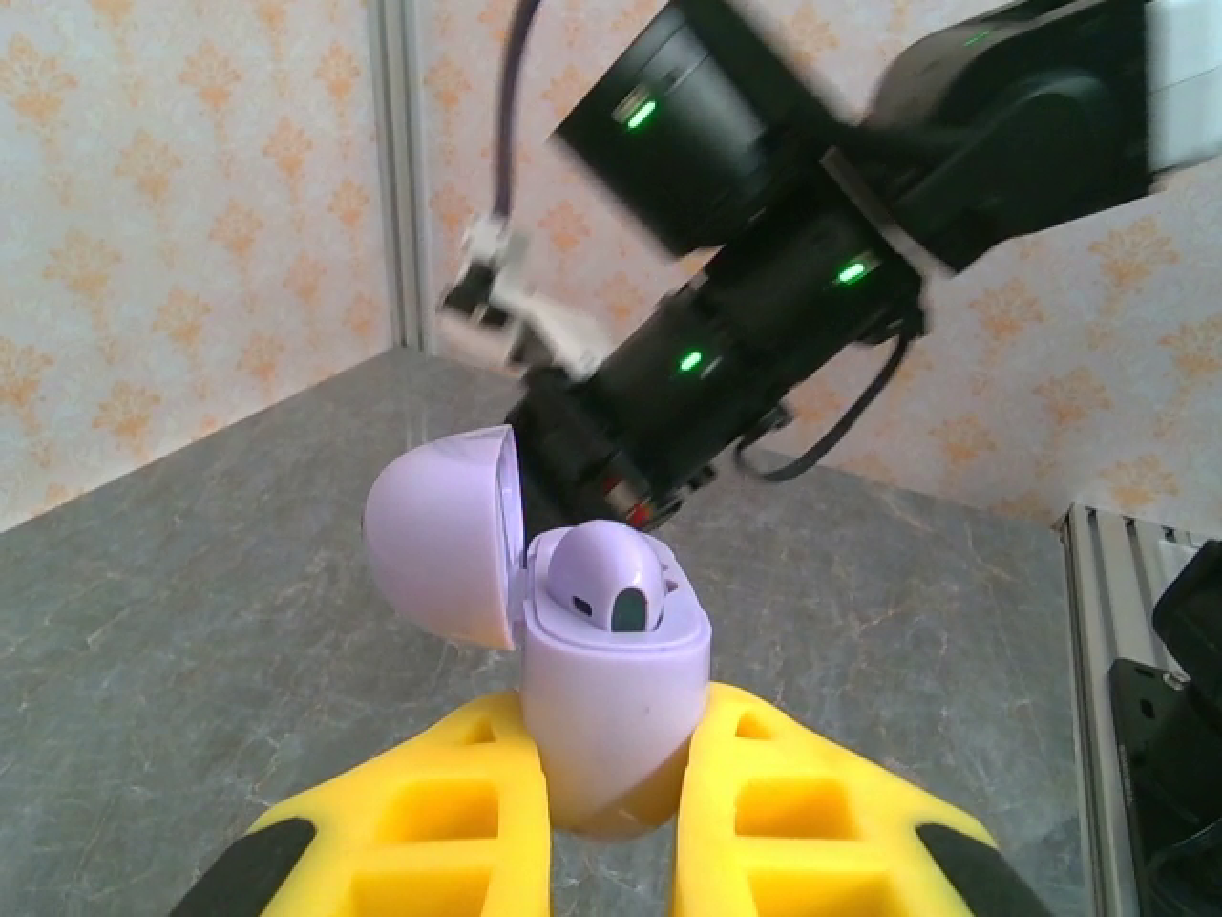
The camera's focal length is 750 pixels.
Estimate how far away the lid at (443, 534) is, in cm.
8.0
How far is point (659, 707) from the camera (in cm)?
7.2
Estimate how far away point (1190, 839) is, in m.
0.365
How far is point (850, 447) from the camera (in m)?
0.750
